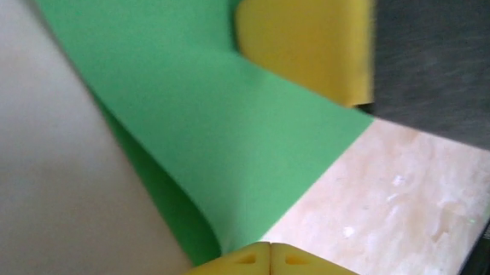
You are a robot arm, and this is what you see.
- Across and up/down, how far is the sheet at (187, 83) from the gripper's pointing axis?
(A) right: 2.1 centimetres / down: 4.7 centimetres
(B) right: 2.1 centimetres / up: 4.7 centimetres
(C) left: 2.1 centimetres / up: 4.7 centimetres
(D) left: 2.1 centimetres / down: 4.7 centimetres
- (C) left: 2.1 centimetres / up: 4.7 centimetres
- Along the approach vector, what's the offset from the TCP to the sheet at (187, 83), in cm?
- 1.3 centimetres
